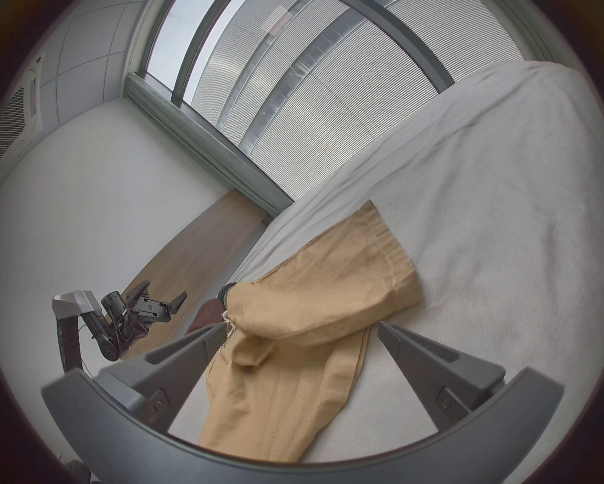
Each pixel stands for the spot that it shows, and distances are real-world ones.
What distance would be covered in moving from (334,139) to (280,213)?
29.47 inches

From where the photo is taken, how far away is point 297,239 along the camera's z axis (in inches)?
20.17

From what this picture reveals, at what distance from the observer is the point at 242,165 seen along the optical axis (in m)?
1.215

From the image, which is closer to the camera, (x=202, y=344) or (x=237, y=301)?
(x=202, y=344)

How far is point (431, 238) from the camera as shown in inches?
5.66

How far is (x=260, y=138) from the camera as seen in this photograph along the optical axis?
1.159 metres

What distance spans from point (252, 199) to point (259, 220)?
0.679 ft

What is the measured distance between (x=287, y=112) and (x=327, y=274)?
1208mm

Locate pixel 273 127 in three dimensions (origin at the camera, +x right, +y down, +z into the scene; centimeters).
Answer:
(-20.8, -86.4, 106.6)

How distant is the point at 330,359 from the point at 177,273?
1080mm

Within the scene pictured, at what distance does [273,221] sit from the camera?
4.492ft

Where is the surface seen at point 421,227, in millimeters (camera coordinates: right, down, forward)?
(142, -18, 165)

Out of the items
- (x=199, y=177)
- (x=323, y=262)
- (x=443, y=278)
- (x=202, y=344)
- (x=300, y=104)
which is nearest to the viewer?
(x=202, y=344)

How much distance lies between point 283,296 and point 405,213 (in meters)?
0.237

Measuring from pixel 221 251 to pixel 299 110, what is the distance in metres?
1.129

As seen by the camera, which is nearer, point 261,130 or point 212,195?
point 261,130

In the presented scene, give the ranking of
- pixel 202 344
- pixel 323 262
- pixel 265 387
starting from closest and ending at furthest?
pixel 202 344 → pixel 265 387 → pixel 323 262

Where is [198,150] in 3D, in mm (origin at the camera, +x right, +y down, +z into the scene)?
(-911, -813, 1175)

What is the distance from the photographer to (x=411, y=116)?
1.835ft

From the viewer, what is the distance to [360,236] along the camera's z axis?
253mm

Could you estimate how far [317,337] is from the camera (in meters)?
0.140

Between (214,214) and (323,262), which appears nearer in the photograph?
(323,262)

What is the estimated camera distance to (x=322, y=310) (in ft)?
0.521
